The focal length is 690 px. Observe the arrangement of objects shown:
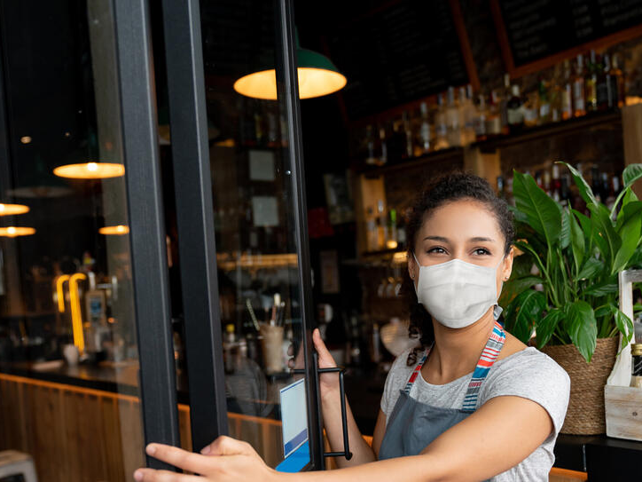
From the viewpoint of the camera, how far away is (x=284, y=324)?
2.08 metres

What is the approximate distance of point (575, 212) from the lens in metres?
1.64

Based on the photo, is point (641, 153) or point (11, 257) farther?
point (11, 257)

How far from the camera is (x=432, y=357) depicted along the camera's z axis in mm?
1491

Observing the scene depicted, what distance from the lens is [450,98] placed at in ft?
13.2

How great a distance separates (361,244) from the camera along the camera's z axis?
15.9 ft

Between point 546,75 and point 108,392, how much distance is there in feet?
9.92

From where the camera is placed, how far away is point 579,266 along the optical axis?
1.60 m

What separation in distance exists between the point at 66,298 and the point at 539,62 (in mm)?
2752

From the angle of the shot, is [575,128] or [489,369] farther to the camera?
[575,128]

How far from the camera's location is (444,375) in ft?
4.63

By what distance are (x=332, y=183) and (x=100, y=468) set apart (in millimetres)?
3546

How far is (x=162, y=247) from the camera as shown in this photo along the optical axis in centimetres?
79

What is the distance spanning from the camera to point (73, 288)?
3399 mm

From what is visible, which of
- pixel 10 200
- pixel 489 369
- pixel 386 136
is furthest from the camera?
pixel 386 136

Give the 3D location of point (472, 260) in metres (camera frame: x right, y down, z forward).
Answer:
(0.30, 0.04, 1.34)

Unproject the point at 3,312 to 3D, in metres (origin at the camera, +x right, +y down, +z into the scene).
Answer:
(-1.79, 0.40, 4.03)

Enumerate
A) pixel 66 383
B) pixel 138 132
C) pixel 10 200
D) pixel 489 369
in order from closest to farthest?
pixel 138 132
pixel 489 369
pixel 66 383
pixel 10 200

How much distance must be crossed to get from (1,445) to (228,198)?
2.24 meters

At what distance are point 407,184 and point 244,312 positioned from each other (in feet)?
9.72

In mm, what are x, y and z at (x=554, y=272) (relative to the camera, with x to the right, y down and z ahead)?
(564, 77, 1644)

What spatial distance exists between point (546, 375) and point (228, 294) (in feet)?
2.02

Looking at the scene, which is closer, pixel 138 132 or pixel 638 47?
pixel 138 132
